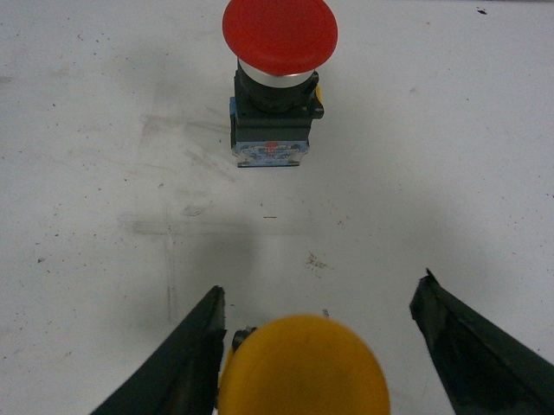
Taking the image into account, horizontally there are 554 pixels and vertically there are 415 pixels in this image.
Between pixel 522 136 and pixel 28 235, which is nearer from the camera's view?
pixel 28 235

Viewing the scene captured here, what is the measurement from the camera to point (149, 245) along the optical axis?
0.156 m

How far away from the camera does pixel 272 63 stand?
0.108m

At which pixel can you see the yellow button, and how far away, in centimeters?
[303,367], 7.3 centimeters

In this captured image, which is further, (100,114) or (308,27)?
(100,114)

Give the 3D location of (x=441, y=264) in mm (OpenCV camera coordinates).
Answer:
(80, 26, 166)

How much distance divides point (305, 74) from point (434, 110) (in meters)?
0.117

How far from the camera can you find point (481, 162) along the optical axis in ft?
0.624

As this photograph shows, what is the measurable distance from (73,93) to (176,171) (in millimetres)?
72

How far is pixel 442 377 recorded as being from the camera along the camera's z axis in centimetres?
8.7

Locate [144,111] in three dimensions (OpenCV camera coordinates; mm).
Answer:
(-70, -52, 180)

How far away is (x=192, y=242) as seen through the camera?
0.158 metres

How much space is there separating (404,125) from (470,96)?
5.1cm

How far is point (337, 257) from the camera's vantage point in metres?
0.162

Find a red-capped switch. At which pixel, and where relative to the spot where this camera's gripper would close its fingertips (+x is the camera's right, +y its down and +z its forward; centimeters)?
(279,30), offset (-0.7, -8.1, 1.1)

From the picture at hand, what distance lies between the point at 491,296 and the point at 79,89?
0.233 meters

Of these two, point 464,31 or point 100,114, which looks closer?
point 100,114

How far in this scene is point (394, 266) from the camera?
0.163 meters

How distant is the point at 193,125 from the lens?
180mm
